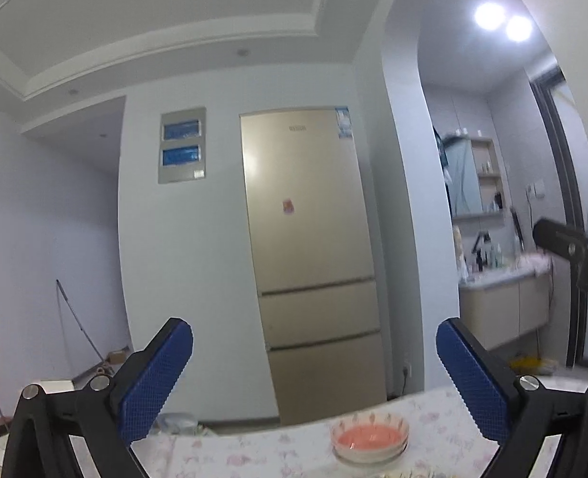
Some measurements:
Find the distance between the surface at (404, 386) and the camera. Measure in m. Digits only.
=> 1.58
Which one is more distant from the lens: the table near (239, 475) or the refrigerator near (310, 256)?
=> refrigerator
Could you work out the distance between the spot near (371, 440) and the refrigerator near (310, 256)? Measure in m. Digits only.
=> 0.90
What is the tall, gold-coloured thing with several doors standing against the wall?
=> A refrigerator
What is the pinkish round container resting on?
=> It is resting on a table with a floral-patterned covering.
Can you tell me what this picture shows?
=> A gripper's two blue-padded fingers reach over a floral-covered table in a white-walled home, with a tall fridge behind and a washroom area with a sink cabinet and mirror to the right.
the spot near (371, 440) vs the surface at (103, 243), which is further away
=> surface at (103, 243)
